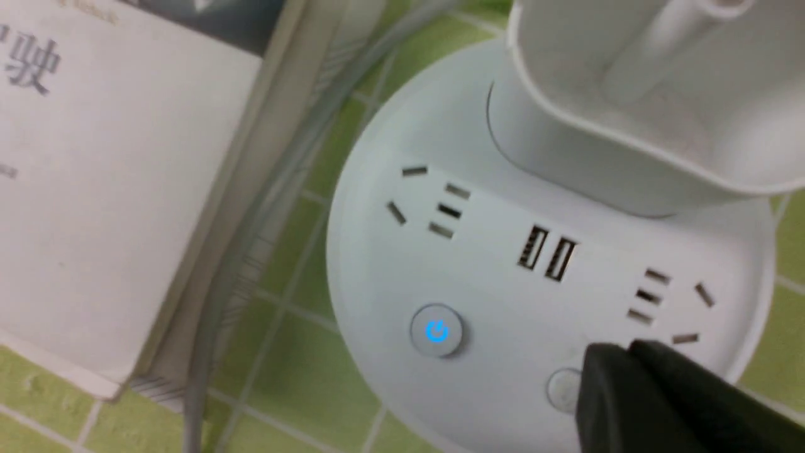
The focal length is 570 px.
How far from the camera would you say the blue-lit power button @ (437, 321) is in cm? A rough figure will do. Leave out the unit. 17
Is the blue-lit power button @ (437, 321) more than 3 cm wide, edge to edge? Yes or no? No.
